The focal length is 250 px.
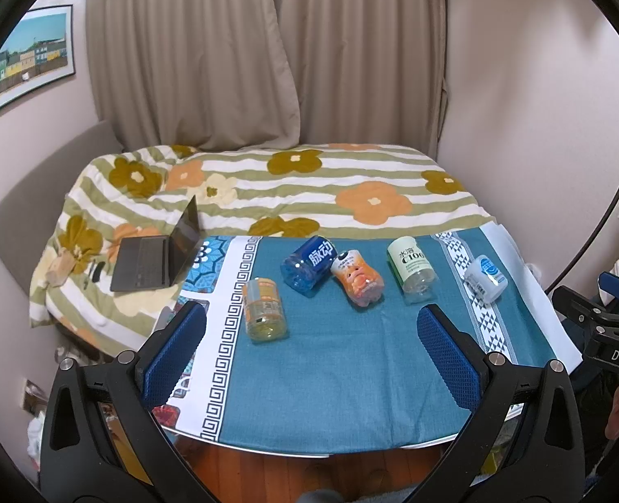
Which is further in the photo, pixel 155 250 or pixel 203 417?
pixel 155 250

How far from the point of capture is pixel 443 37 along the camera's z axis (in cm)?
89.1

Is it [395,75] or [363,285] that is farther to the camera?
[395,75]

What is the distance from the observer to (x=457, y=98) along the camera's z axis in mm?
1028

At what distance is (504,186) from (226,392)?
1227mm

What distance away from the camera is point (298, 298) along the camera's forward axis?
420mm

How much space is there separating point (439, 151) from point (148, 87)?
6.133 feet

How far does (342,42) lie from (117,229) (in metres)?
1.460

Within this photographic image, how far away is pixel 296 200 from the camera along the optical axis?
94.5cm

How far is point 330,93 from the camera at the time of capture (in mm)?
1241

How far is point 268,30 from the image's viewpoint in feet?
2.786

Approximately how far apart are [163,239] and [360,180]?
84.2 centimetres

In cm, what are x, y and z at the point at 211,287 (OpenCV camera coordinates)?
(-18.0, 6.8, 43.6)

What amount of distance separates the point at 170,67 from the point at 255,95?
57.5 cm

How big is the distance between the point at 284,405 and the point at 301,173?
37.90 inches

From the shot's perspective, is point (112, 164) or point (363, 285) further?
point (112, 164)

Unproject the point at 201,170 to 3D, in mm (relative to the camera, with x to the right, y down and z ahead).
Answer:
(-550, -402, 1140)

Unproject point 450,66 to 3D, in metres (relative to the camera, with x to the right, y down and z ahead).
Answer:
(0.817, -1.048, 0.977)

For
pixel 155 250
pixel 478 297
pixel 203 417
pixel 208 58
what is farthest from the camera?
pixel 208 58

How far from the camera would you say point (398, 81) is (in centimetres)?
117.8

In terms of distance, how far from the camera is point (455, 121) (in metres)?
1.114

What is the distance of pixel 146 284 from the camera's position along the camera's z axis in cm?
65.7

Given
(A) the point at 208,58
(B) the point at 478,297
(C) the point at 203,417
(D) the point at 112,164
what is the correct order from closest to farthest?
(C) the point at 203,417, (B) the point at 478,297, (D) the point at 112,164, (A) the point at 208,58
